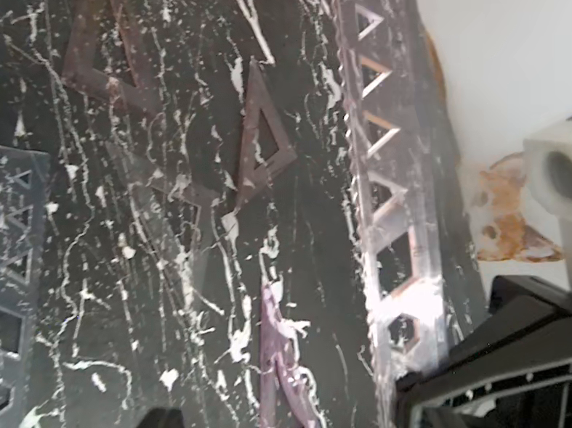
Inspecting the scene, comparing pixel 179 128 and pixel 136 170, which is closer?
pixel 136 170

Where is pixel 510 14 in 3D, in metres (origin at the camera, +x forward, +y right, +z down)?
(0.623, 0.303, -0.254)

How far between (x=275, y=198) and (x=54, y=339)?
0.597ft

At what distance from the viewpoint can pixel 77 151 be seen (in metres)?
0.273

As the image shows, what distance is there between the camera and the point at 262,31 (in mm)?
400

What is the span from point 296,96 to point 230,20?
0.276 feet

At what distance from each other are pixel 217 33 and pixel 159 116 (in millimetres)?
89

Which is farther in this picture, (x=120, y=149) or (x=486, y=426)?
(x=120, y=149)

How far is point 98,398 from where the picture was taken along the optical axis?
26.8cm

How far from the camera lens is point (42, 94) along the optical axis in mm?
262

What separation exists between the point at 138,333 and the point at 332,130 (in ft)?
0.828

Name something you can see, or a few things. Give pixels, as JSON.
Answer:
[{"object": "tinted ruler", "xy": [427, 217]}]

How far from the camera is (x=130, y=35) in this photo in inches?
12.03

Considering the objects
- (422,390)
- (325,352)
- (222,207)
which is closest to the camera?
(422,390)

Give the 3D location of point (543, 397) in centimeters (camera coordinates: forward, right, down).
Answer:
(20.4, 10.5, 6.9)

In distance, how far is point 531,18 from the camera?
61.0 centimetres

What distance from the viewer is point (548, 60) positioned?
0.612 metres

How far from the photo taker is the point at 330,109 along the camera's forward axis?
0.459m
